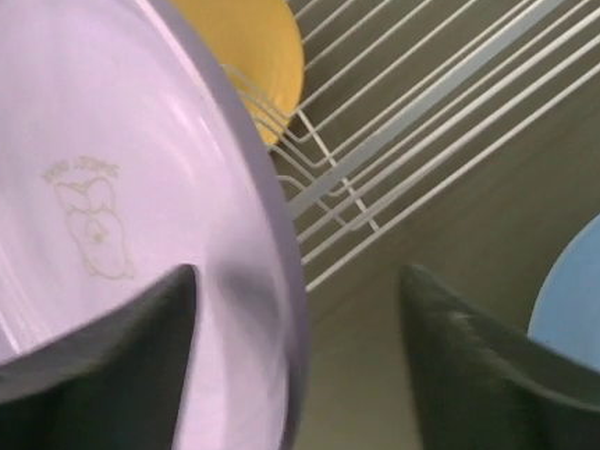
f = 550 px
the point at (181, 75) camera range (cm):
13.1
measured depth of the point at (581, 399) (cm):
6.4
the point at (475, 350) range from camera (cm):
8.8
